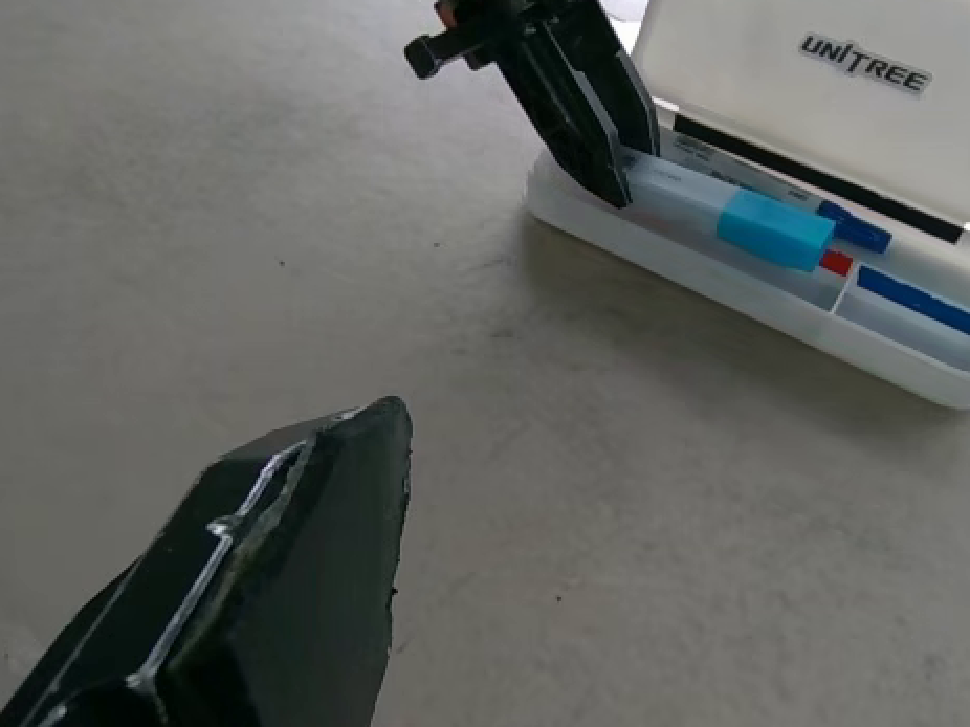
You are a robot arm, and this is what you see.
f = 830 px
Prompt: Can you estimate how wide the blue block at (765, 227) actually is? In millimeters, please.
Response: 21

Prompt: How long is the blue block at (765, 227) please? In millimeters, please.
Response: 38

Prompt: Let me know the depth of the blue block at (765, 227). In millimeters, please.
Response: 290

